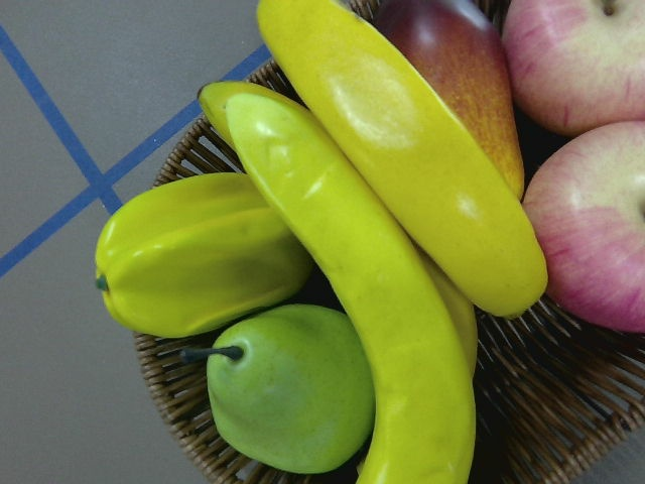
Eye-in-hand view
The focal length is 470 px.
- the yellow-green starfruit at (192, 256) z distance from camera: 18.0 centimeters.
- depth at the red-and-yellow mango at (465, 71): 19.2 centimeters.
- 3D distance between the red-and-yellow mango at (465, 71) and the yellow-green starfruit at (192, 256): 13.4 centimeters.
- the long banana at (352, 271) depth value: 16.8 centimeters.
- the green pear at (292, 393) camera distance: 16.7 centimeters.
- which farther the spot at (44, 115) or the spot at (241, 412): The spot at (44, 115).
- more distant of the spot at (88, 108) / the spot at (405, 50): The spot at (88, 108).
